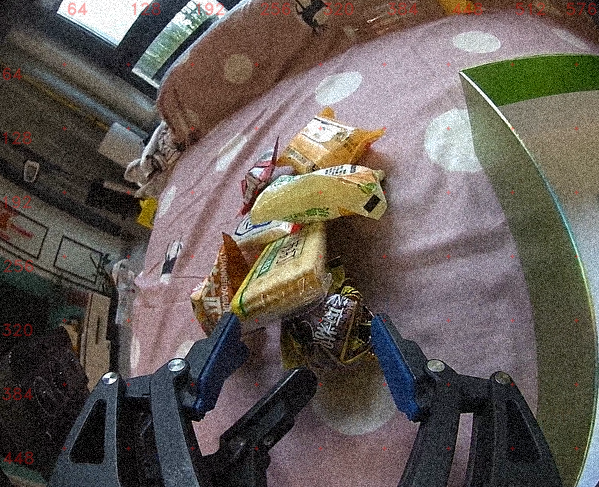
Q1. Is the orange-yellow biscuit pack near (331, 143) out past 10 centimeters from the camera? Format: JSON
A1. {"value": true}

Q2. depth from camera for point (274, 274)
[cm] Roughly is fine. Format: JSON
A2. {"value_cm": 13}

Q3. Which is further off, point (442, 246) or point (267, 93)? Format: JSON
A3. {"value": "point (267, 93)"}

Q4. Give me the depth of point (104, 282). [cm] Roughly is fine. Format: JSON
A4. {"value_cm": 173}

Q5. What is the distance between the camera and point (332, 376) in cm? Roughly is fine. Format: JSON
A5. {"value_cm": 15}

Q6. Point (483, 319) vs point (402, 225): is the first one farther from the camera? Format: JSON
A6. {"value": false}

